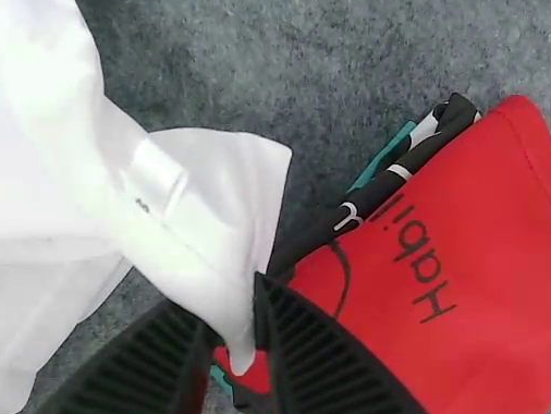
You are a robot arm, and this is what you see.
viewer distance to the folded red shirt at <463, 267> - 203 mm
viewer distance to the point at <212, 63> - 207 mm
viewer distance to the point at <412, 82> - 243 mm
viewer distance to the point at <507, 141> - 197 mm
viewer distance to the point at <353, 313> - 196 mm
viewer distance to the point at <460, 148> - 200 mm
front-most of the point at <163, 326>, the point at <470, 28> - the point at <163, 326>
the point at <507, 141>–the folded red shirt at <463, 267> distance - 54 mm
